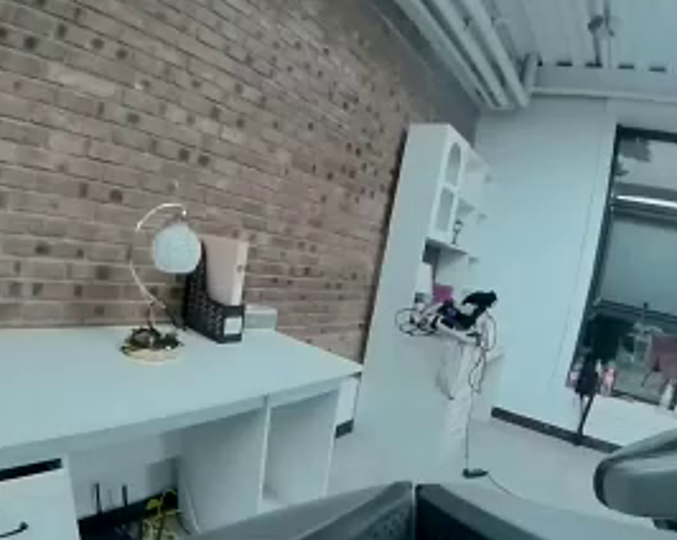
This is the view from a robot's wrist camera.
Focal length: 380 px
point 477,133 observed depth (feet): 9.8
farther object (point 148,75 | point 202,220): point 202,220
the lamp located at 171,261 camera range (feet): 3.2
